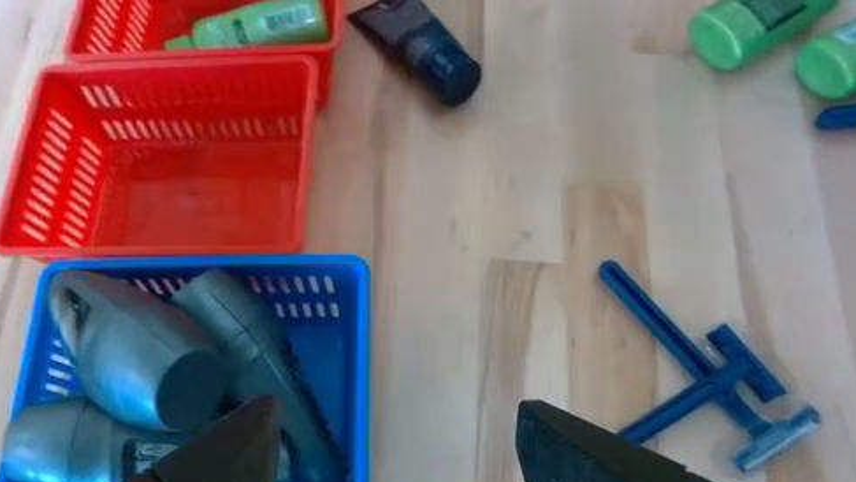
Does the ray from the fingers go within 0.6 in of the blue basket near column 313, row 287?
No
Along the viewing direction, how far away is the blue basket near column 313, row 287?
It's 11.1 in away.
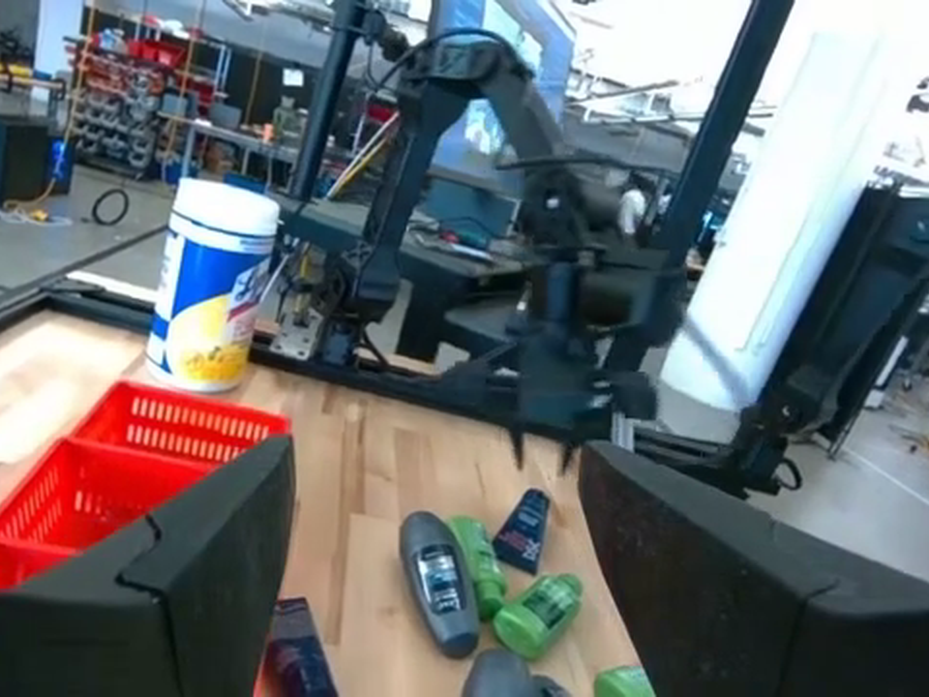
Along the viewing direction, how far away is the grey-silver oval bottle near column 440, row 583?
It's 17.0 in away.
